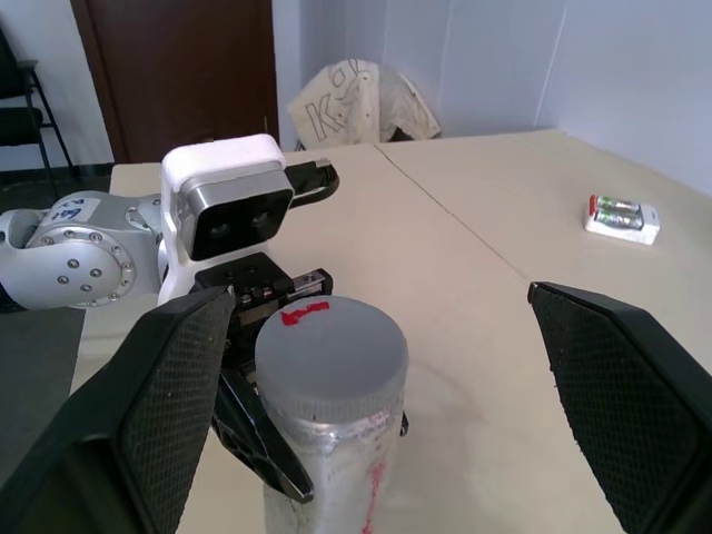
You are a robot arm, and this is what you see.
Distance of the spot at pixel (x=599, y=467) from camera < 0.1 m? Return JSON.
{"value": true}

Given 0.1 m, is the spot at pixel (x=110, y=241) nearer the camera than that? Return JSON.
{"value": false}

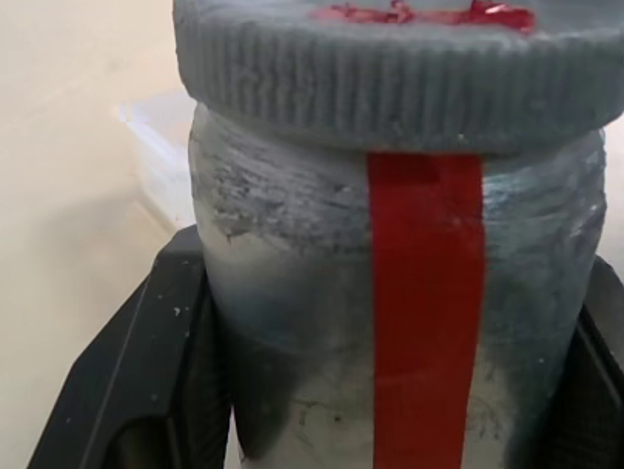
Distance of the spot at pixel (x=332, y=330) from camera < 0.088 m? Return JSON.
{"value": true}

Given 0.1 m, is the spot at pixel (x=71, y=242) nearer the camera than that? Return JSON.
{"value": false}

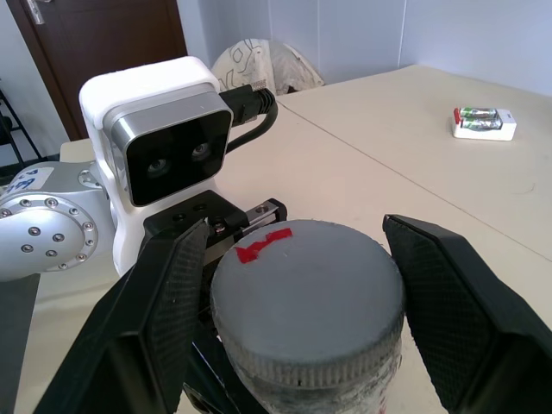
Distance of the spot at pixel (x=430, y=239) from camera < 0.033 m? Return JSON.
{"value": false}

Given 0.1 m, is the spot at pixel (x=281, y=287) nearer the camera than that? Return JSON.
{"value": true}

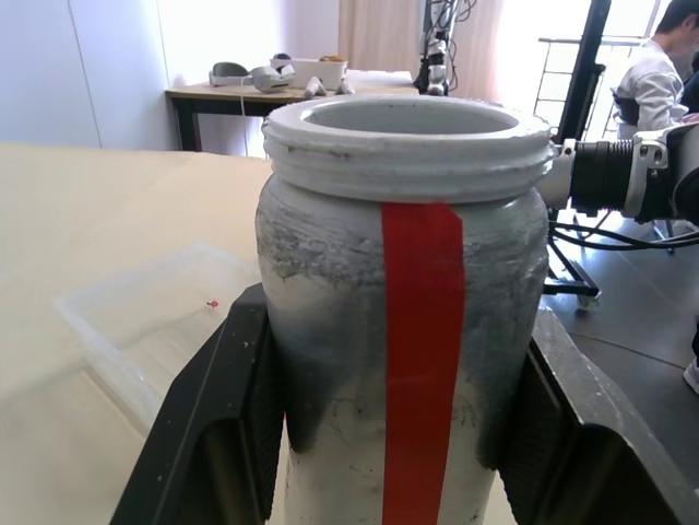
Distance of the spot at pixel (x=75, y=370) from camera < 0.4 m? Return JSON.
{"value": true}

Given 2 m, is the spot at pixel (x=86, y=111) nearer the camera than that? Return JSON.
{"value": true}

